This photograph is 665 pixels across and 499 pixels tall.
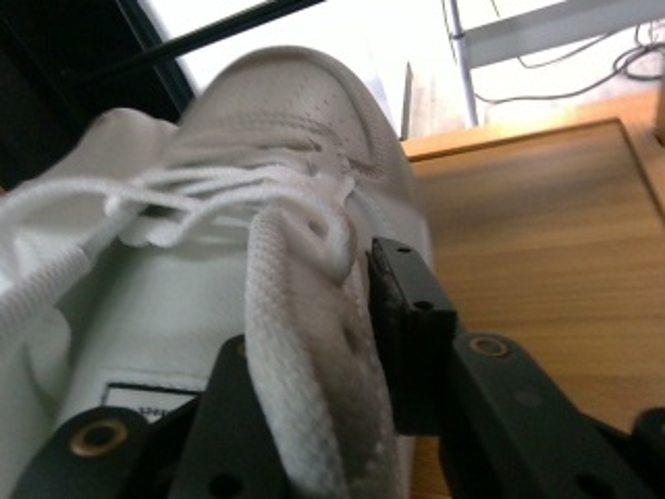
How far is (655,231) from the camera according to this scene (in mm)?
180

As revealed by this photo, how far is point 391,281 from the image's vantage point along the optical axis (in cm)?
8.8

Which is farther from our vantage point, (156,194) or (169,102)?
(169,102)

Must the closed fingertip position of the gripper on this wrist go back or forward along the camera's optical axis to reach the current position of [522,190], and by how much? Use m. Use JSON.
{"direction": "forward", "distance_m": 0.111}

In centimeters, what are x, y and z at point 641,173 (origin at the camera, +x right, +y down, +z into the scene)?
(13.4, -3.3, 20.4)

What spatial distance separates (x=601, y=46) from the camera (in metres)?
1.982

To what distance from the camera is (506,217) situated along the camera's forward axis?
215mm

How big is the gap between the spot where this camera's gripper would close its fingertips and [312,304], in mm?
40

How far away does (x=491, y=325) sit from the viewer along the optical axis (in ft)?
0.575

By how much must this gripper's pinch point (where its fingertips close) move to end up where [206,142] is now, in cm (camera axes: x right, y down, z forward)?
(-3.8, -3.6, 1.2)

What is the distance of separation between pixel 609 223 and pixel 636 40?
2240 mm

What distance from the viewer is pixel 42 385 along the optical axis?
9.4 centimetres

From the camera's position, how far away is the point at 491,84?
2.072 meters

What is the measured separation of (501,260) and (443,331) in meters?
0.132

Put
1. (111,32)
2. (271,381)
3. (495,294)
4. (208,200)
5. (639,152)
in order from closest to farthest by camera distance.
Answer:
(271,381)
(208,200)
(495,294)
(639,152)
(111,32)

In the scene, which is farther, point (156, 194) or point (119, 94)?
point (119, 94)

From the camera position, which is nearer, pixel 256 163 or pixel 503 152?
pixel 256 163

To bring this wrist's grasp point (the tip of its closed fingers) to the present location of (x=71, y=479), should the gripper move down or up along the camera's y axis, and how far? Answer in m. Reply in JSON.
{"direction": "down", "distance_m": 0.019}

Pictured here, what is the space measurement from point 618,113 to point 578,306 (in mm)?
125

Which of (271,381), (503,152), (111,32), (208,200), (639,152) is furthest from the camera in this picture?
(111,32)

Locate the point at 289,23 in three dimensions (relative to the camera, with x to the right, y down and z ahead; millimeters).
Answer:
(-155, -812, 1614)

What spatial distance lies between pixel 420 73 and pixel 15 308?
8.464 feet

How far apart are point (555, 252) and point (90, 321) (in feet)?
0.565

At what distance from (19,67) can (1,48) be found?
0.064 meters

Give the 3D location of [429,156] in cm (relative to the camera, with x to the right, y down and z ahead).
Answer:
(5.7, -5.4, 27.0)

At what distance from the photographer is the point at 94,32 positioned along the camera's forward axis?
1314 mm

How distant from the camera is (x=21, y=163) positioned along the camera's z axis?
4.166ft
